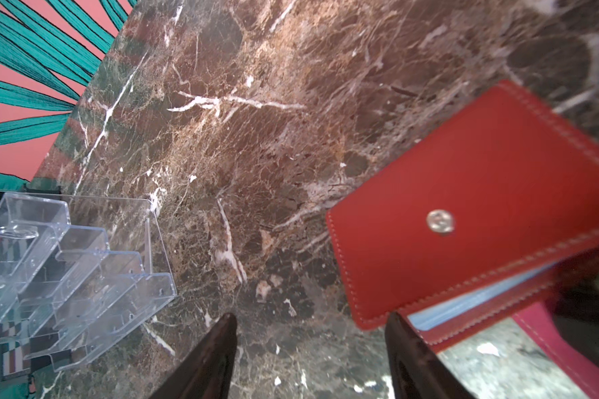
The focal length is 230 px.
### Across and up/down, how far is the red cover seen at (538, 195) from where the TCP is pointing? (in mm) Digits only. Use signs: + is right and up.
(+79, +53)

### How far should I advance the hand so its fingertips are level with the red cover seen at (538, 195)? (in mm) Digits only.
8

